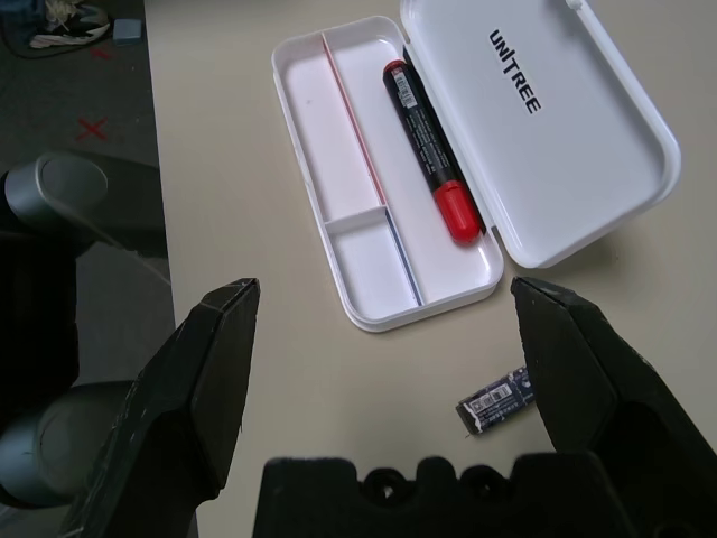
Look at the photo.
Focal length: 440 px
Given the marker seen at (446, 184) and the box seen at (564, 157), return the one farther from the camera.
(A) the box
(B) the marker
B
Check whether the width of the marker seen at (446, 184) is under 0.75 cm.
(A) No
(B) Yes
A
